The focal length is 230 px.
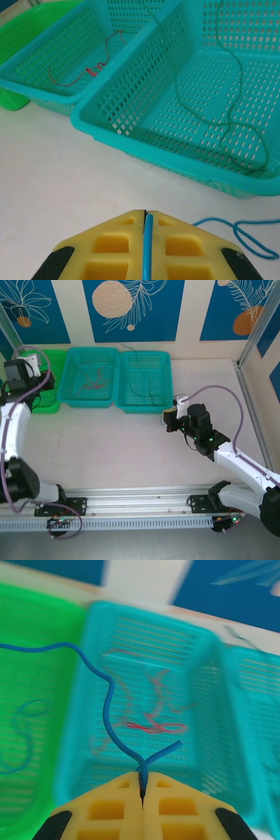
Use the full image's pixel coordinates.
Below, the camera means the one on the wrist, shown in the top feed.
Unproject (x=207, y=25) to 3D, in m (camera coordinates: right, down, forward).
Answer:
(0.129, -0.220, 0.435)

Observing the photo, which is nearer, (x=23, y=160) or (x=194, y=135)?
(x=194, y=135)

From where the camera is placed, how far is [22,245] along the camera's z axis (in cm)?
32.1

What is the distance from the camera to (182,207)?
0.29m

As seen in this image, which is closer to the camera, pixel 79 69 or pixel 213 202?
pixel 213 202

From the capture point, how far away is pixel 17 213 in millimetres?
358

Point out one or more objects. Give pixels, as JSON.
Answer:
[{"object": "blue cable", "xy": [250, 236]}, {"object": "dark green-grey cable", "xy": [232, 125]}]

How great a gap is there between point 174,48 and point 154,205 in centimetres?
29.1

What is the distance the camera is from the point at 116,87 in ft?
1.12

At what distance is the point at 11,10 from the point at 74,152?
0.56m

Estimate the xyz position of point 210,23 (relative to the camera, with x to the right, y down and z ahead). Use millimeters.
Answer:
(134, -221, 430)

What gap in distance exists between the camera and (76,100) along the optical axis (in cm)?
31.8

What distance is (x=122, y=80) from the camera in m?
0.35

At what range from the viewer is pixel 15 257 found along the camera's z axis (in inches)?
12.30

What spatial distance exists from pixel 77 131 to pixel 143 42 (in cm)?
20.0

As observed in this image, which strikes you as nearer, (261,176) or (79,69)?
(261,176)

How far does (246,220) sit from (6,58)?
2.403 ft

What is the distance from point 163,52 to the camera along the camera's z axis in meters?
0.40
